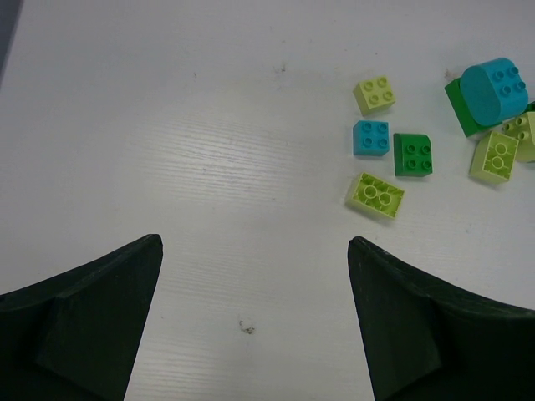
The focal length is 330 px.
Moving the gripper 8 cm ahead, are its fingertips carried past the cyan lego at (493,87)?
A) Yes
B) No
B
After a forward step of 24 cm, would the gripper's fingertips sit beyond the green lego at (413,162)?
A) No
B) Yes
B
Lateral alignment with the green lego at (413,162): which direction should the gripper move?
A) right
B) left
A
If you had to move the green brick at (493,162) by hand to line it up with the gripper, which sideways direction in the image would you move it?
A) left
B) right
A
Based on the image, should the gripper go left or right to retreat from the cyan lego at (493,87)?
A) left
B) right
A
